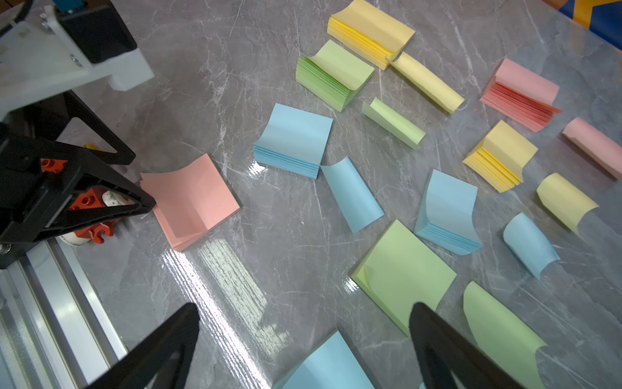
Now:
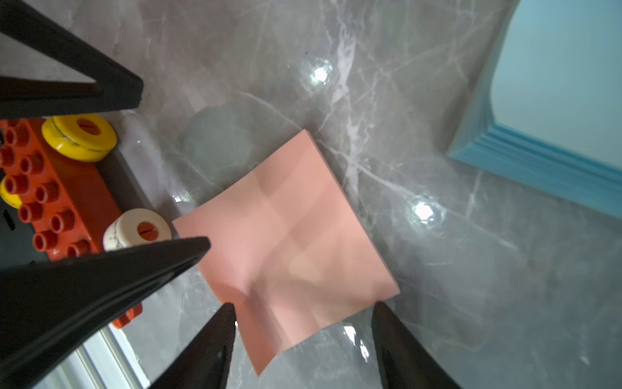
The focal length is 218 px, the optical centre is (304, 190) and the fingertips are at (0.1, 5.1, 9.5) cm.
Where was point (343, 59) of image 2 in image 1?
[222, 131]
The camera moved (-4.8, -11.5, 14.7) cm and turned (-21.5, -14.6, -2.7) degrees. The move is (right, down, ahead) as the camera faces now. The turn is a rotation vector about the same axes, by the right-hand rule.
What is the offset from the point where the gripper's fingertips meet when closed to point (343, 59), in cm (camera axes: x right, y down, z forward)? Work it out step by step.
Match in image 1: (222, 131)
Lens distortion: small
Without the rotation = (222, 131) rotated by (21.5, 14.6, 2.7) degrees = (277, 32)
Disparity in x = 277 - 343 = -66 px
Pixels from centre = 277 - 304 = -27 px
Depth = (focal length * move right - pixels from centre * move ahead) / disparity = (218 * (-4.8) - (-27) * 14.7) / (-66) = (-1046.4 - (-396.9)) / (-66) = -649.5 / (-66) = 9.8 cm
Right of the camera: about 1.8 cm
Down from the camera: about -5.4 cm
Offset = (right, down, depth) - fingertips = (1.8, -5.4, 9.8) - (0.1, 5.1, 9.5) = (1.7, -10.5, 0.3) cm
Is that point where the fingertips would close? no
